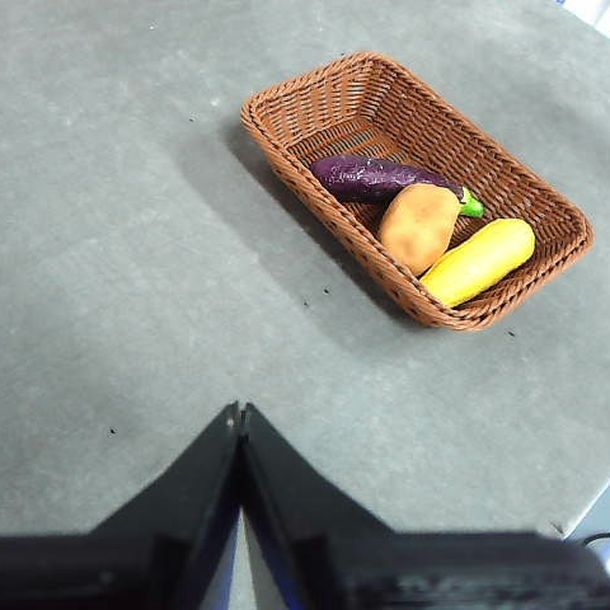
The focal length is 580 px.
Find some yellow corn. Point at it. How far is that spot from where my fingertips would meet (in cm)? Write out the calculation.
Where the fingertips would meet: pixel (239, 422), depth ≈ 13.3 cm
Yellow corn: pixel (502, 244), depth ≈ 48.8 cm
Forward = object depth − fingertip depth = 48.8 − 13.3 = 35.5 cm
Right of the fingertips ≈ 22.1 cm
Down from the fingertips ≈ -7.9 cm
Distance = √(forward² + right² + down²) = √(35.5² + 22.1² + (-7.9)²) = 42.6 cm
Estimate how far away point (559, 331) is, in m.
0.516
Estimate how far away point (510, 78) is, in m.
0.721
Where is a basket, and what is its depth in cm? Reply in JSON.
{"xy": [364, 104], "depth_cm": 63.5}
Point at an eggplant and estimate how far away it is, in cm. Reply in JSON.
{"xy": [350, 177], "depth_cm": 52.1}
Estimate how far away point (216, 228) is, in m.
0.530
